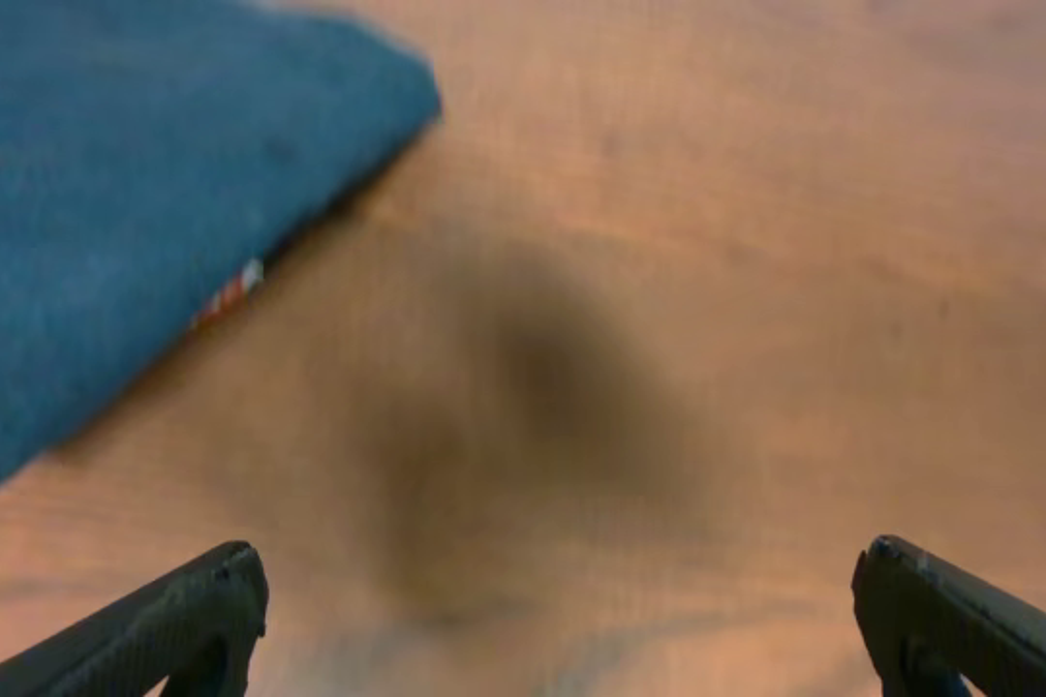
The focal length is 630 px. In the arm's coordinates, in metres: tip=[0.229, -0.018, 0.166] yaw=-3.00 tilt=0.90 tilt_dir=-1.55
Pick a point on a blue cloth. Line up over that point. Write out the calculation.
Blue cloth: at (163, 124)
Where the gripper would land: (494, 617)
Gap right in the picture ≈ -0.145 m
Gap up in the picture ≈ 0.177 m
Picture right, in the arm's axes = (cos(yaw), sin(yaw)) = (cos(-3.00), sin(-3.00)) = (-0.990, -0.141)
Picture up, in the arm's axes = (-sin(yaw), cos(yaw)) = (0.141, -0.990)
Move = gap right · picture right + gap up · picture up = -0.145 · (-0.990, -0.141) + 0.177 · (0.141, -0.990) = (0.169, -0.155) m
Goal = tip + move = (0.229, -0.018) + (0.169, -0.155) = (0.398, -0.173) m
Length of the move = √(0.169² + (-0.155)²) = 0.229 m
Lined up before the move (within 0.02 m)? 0.229 ≥ 0.02, so no
